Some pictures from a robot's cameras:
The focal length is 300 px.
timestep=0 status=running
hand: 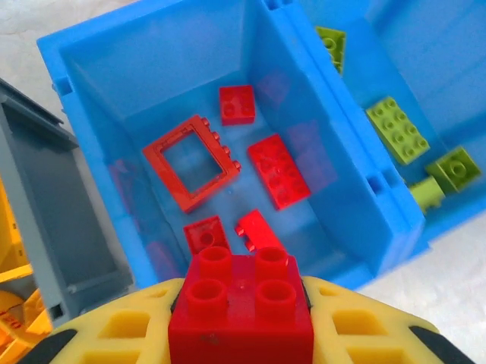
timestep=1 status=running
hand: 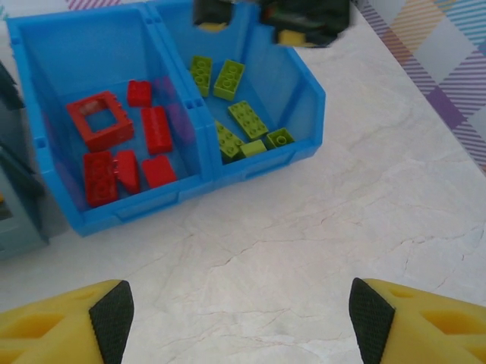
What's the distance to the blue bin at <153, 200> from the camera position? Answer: 33 centimetres
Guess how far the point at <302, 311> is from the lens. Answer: 34 centimetres
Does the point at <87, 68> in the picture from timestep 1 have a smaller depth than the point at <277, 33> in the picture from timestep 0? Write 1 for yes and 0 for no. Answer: 0
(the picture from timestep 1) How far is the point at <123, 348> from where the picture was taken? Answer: 9 centimetres
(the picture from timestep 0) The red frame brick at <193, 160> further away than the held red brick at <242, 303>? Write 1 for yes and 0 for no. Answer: 1
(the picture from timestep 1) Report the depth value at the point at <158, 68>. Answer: 36 centimetres
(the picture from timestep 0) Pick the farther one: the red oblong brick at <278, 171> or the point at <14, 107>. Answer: the red oblong brick at <278, 171>
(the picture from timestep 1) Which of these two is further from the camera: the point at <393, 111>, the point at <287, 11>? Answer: the point at <393, 111>
